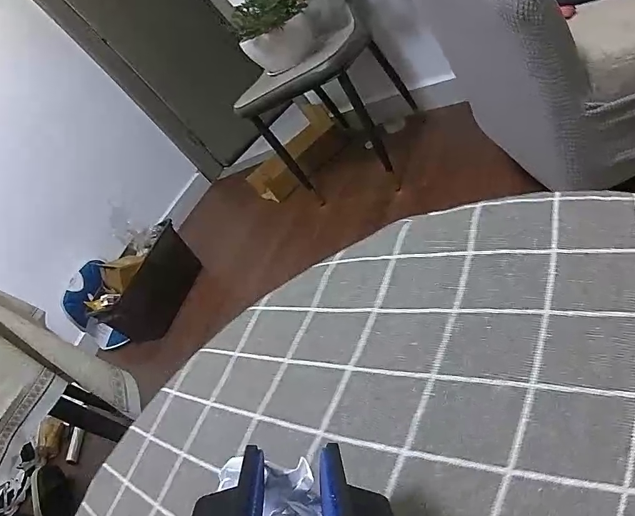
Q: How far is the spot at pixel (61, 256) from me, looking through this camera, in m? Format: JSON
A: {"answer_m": 1.73}
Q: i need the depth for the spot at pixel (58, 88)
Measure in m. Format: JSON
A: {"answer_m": 1.76}
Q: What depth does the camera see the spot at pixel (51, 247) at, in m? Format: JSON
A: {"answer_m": 1.70}
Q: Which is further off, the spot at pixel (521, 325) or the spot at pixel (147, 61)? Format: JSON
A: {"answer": "spot at pixel (147, 61)"}
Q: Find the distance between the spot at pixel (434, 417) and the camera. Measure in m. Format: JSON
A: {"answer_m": 0.15}
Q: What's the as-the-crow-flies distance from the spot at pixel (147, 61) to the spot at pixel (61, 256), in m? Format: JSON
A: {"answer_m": 1.14}
